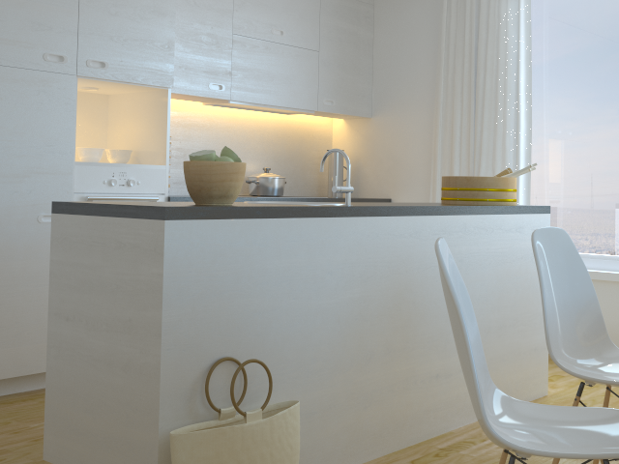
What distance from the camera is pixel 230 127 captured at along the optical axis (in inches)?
230

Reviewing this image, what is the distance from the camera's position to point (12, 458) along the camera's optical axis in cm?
329

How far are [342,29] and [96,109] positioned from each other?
193cm

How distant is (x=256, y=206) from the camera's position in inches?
109

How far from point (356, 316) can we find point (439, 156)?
9.54ft

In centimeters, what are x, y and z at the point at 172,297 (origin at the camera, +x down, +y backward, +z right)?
(19, -254, -40)

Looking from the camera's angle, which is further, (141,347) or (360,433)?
(360,433)

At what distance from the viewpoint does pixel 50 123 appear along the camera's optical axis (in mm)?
4220

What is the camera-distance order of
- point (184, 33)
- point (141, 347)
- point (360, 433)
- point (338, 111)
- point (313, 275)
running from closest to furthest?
point (141, 347), point (313, 275), point (360, 433), point (184, 33), point (338, 111)

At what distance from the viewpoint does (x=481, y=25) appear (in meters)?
5.58

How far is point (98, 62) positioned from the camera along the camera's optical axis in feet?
14.4

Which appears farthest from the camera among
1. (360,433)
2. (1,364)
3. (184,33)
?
(184,33)

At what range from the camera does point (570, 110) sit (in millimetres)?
5352

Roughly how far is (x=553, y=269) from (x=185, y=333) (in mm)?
1193

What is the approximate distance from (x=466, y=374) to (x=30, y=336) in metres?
2.87

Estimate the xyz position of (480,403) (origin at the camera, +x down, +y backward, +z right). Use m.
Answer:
(0.36, -1.82, 0.36)

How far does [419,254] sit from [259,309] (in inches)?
35.0

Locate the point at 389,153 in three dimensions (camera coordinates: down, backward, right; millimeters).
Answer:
(-578, -6239, 585)

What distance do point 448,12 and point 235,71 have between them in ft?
5.19

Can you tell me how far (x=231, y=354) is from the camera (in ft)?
8.95

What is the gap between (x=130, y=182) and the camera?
15.0ft

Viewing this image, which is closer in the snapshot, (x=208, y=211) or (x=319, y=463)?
(x=208, y=211)

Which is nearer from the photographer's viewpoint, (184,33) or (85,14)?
(85,14)
